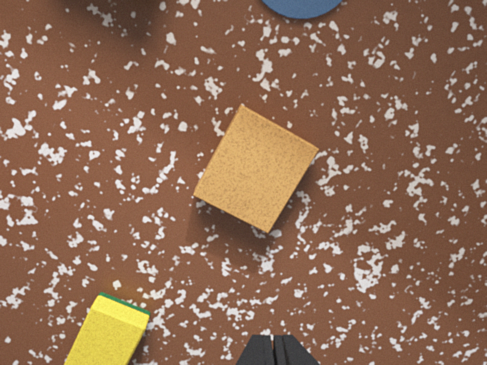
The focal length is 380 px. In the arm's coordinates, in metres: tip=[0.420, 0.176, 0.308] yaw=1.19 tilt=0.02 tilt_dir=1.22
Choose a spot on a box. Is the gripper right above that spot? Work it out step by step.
Box: pixel (255, 169)
Going straight down, the gripper lands at: (240, 162)
Offset right in the picture ~ 0.014 m
Offset up in the picture ~ -0.006 m
Picture right, in the arm's axes = (cos(yaw), sin(yaw)) = (cos(1.19), sin(1.19)) = (0.372, 0.928)
Picture up, in the arm's axes = (-sin(yaw), cos(yaw)) = (-0.928, 0.372)
Move = offset right * picture right + offset up * picture up = 0.014 * (0.372, 0.928) + (-0.006) * (-0.928, 0.372) = (0.011, 0.011) m
Target = tip + move = (0.420, 0.176) + (0.011, 0.011) = (0.431, 0.187) m
Distance to move = sqrt(0.011**2 + 0.011**2) = 0.016 m
Lined up (within 0.02 m)? 0.016 < 0.02, so yes
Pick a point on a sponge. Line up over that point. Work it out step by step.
Sponge: pixel (109, 333)
Going straight down, the gripper lands at: (240, 162)
Offset right in the picture ~ -0.131 m
Offset up in the picture ~ -0.176 m
Picture right, in the arm's axes = (cos(yaw), sin(yaw)) = (cos(1.19), sin(1.19)) = (0.372, 0.928)
Picture up, in the arm's axes = (-sin(yaw), cos(yaw)) = (-0.928, 0.372)
Move = offset right * picture right + offset up * picture up = -0.131 * (0.372, 0.928) + (-0.176) * (-0.928, 0.372) = (0.115, -0.187) m
Target = tip + move = (0.420, 0.176) + (0.115, -0.187) = (0.535, -0.011) m
Distance to move = sqrt(0.115**2 + (-0.187)**2) = 0.220 m
Lined up already (within 0.02 m)? 0.220 >= 0.02, so no
